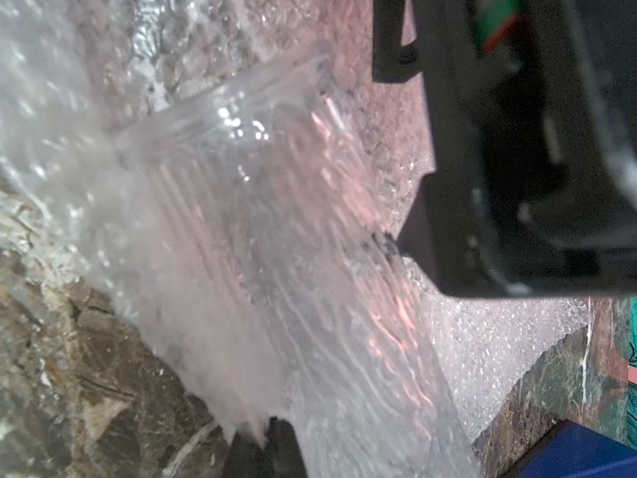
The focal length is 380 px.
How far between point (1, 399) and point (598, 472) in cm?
44.3

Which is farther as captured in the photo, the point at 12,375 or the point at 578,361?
the point at 578,361

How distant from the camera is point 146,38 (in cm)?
12.3

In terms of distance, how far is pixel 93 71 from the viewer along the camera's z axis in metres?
0.113

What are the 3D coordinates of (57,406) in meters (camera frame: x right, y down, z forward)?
(-0.088, 0.053, 0.118)

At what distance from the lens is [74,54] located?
4.27 inches

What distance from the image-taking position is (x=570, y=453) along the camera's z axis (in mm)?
393

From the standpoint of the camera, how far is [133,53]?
0.120 m

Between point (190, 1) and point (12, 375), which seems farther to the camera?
point (190, 1)

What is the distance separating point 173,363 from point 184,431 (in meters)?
0.028

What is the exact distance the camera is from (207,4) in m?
0.137

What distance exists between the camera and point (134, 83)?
122mm

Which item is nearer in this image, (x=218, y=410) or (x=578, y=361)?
(x=218, y=410)

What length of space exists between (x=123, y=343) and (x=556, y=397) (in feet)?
1.447

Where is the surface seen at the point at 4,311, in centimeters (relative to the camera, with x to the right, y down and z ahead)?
(-9.7, 2.1, 10.4)

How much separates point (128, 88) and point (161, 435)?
122mm

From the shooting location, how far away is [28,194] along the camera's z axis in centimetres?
10.5
